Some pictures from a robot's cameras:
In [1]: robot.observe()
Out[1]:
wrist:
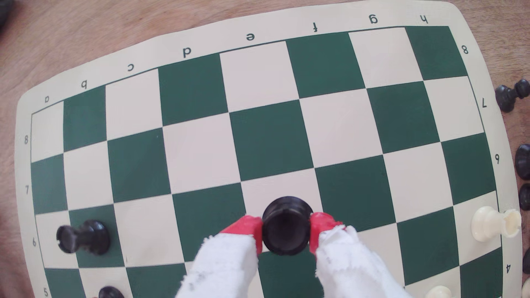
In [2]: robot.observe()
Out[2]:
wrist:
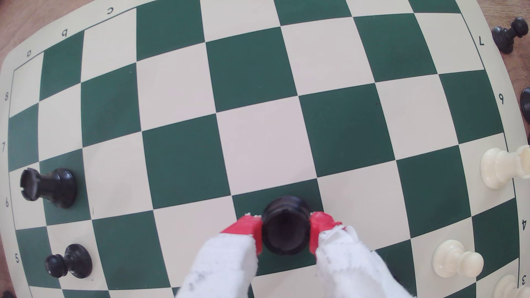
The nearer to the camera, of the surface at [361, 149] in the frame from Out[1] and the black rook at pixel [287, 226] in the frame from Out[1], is the black rook at pixel [287, 226] in the frame from Out[1].
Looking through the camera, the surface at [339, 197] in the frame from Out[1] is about 6.6 inches away.
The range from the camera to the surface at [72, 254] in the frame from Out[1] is 6.4 inches.
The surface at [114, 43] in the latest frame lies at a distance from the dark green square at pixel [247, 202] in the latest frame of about 4.4 inches.
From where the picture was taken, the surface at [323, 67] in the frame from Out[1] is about 7.0 inches away.
